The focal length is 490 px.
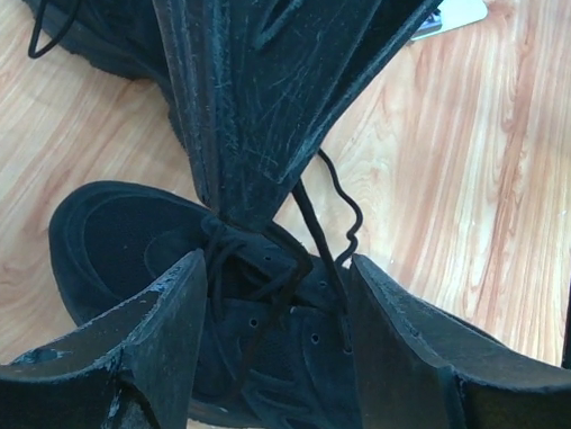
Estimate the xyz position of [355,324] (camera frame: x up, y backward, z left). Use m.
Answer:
(-0.029, -0.129, -0.018)

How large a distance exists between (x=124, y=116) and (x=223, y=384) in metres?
0.21

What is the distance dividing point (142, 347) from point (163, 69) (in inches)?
10.24

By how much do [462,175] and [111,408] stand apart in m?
0.37

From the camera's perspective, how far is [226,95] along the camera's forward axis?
0.08 m

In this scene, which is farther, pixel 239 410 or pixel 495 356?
pixel 239 410

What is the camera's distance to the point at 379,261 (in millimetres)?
345

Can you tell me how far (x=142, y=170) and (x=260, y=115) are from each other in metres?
0.26

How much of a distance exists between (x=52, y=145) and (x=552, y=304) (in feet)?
1.23

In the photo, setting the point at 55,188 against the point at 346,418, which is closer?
the point at 346,418

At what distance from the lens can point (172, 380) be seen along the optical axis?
0.10 m

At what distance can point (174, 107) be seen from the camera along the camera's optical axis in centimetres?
32.8

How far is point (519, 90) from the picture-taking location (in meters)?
0.44

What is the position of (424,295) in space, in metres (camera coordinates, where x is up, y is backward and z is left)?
(-0.057, -0.342, -0.097)

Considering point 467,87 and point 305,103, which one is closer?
point 305,103

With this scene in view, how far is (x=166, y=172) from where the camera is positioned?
33.7 centimetres

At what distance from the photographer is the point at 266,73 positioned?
87mm

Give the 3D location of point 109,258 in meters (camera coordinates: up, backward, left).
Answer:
(-0.022, -0.243, 0.088)

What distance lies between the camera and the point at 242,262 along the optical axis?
23.7 centimetres

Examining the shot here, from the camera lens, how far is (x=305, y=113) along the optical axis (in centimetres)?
9.6

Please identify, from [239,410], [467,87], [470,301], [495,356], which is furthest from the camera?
[467,87]

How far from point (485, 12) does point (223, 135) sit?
18.65 inches

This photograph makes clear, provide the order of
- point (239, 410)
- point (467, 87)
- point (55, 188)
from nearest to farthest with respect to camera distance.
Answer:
point (239, 410) < point (55, 188) < point (467, 87)
